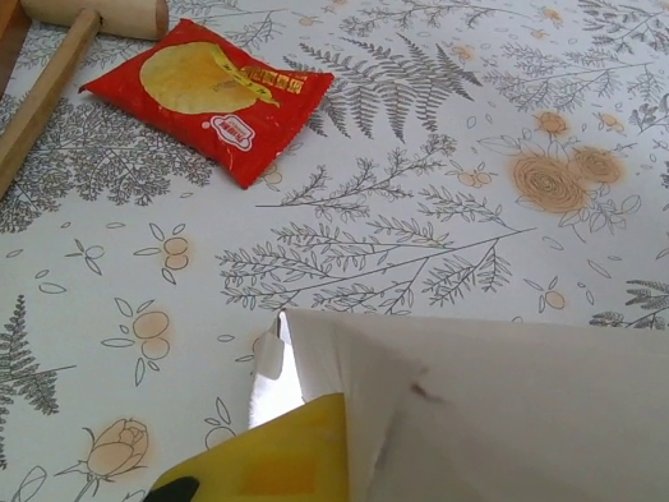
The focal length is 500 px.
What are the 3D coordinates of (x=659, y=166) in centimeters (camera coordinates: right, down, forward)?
(19.8, -5.1, 29.5)

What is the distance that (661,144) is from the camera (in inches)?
12.16

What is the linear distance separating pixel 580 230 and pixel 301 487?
23.4 centimetres

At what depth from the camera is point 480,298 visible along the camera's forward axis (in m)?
0.219

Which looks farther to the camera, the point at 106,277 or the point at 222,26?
the point at 222,26

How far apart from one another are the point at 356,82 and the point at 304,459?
263 mm

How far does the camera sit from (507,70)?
1.091 ft

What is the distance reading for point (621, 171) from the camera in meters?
0.287

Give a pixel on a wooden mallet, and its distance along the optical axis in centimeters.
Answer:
[50,72], 24.0 centimeters

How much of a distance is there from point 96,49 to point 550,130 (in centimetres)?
27.1

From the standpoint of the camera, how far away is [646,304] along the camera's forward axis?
231 millimetres

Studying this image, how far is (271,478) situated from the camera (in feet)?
0.242

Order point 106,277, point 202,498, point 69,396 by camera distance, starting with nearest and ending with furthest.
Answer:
point 202,498 < point 69,396 < point 106,277

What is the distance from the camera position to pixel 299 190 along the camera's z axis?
0.240m

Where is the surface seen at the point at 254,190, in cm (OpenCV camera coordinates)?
(-3.8, -2.8, 23.6)

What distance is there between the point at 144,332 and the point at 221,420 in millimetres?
45

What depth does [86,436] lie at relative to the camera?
16.5 cm

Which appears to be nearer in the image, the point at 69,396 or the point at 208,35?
the point at 69,396

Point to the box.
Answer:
[547, 429]
